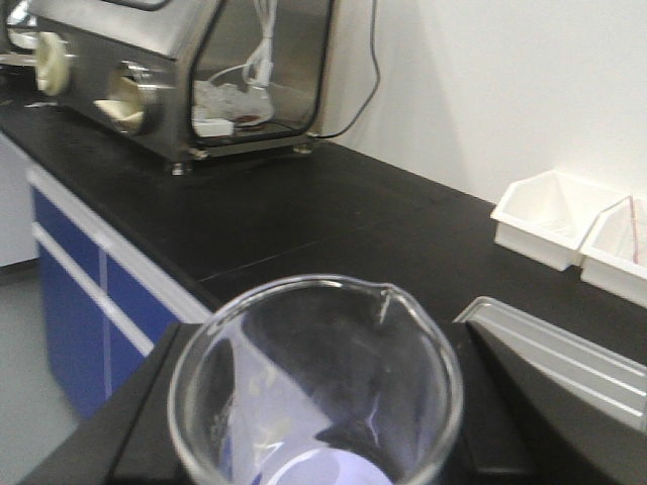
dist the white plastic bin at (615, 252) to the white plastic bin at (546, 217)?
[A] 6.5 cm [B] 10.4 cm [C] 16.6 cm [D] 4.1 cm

[C]

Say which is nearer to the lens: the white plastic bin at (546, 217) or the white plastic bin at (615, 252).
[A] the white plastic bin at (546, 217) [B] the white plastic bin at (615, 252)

[B]

